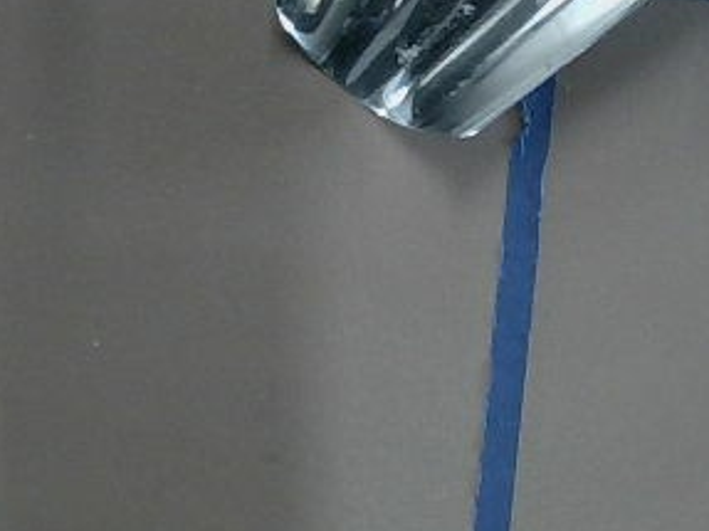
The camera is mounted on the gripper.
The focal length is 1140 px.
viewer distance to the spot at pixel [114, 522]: 32.9 centimeters
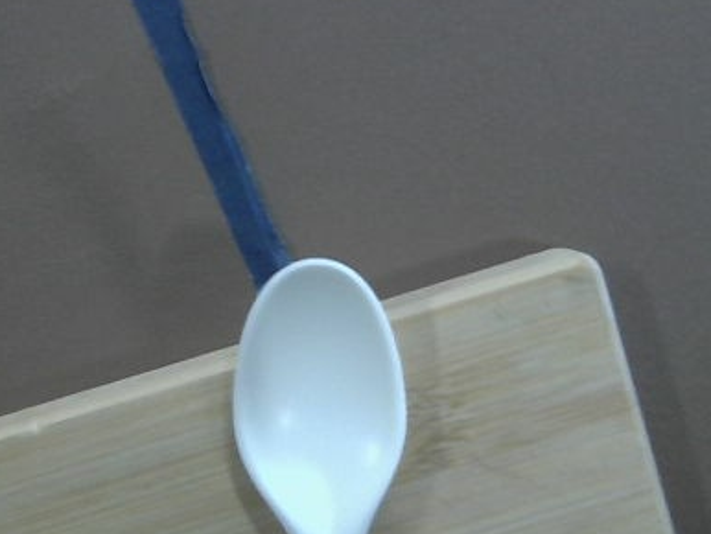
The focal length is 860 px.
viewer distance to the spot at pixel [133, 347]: 18.5 centimeters
